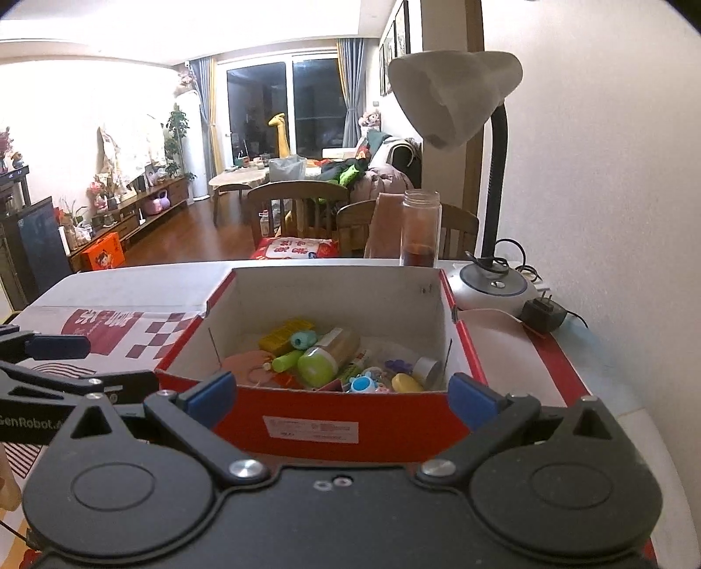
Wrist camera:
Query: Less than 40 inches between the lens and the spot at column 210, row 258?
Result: No
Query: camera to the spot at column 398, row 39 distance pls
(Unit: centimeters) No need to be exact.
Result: 205 centimeters
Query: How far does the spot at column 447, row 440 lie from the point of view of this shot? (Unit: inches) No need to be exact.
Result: 10 inches
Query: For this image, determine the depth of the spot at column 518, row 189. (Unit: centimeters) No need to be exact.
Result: 76 centimeters
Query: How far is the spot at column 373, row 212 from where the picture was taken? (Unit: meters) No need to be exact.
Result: 0.99 meters
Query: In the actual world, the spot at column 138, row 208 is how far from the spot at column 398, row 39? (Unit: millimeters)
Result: 3176 millimeters
